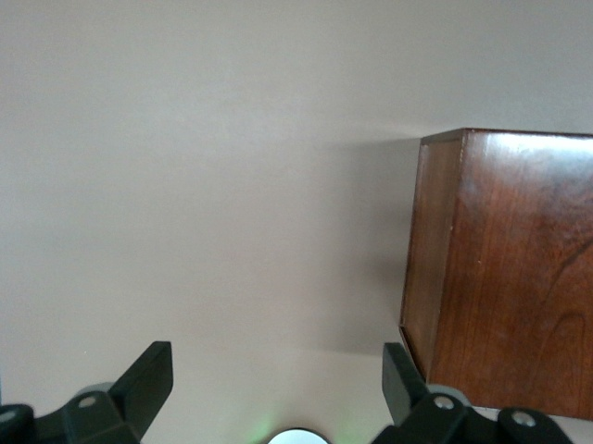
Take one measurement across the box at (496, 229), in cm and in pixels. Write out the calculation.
Real span ~ 33.9 cm
Edge pixels: (496, 130), (496, 407)
Span in the image = 407 - 130 = 277 px
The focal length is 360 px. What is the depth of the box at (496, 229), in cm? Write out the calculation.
Distance from the camera = focal length * real span / span in the image = 360 * 33.9 / 277 = 44.1 cm
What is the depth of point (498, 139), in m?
0.391
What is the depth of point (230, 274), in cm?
68.0
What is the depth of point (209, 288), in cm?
68.9
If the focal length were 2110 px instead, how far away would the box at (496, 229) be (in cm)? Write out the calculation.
Distance from the camera = focal length * real span / span in the image = 2110 * 33.9 / 277 = 258.2 cm
